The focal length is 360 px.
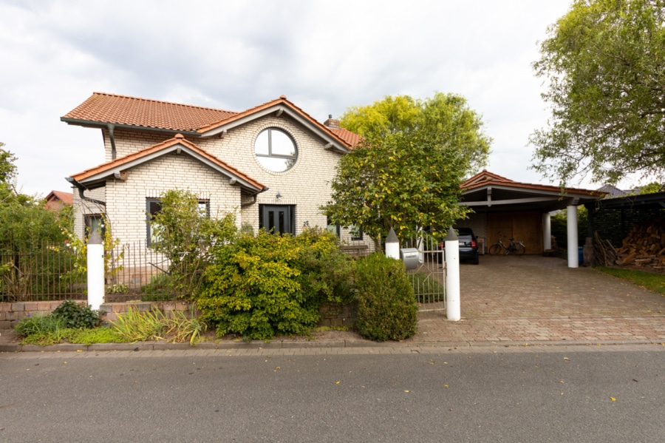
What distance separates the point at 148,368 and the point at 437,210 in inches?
274

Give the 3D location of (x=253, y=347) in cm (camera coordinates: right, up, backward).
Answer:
(-126, -201, -569)

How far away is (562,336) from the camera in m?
5.96

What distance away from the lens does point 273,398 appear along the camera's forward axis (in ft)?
12.6

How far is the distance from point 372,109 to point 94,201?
1956cm

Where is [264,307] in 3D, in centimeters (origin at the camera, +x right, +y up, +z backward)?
(-110, -140, -579)

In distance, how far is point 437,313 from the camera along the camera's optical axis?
7.32m

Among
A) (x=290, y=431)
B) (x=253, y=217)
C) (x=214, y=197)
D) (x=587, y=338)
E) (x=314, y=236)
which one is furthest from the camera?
(x=253, y=217)

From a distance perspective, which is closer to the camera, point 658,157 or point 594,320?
point 594,320

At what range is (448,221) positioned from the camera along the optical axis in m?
8.87

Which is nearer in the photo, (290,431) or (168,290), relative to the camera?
(290,431)

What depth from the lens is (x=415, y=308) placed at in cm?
595

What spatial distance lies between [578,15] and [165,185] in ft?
46.5

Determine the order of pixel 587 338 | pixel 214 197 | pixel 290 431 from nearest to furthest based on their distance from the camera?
pixel 290 431 < pixel 587 338 < pixel 214 197

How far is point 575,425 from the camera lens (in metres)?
3.22

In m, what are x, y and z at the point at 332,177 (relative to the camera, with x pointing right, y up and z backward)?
(-0.01, 1.77, -14.41)

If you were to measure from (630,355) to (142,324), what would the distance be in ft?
24.8

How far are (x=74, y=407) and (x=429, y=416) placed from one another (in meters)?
3.63

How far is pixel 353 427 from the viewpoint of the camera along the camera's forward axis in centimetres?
324

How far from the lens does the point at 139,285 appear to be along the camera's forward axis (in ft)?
23.9

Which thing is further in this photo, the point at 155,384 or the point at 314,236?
the point at 314,236

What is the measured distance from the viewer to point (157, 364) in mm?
4973

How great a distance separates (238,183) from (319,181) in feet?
13.7
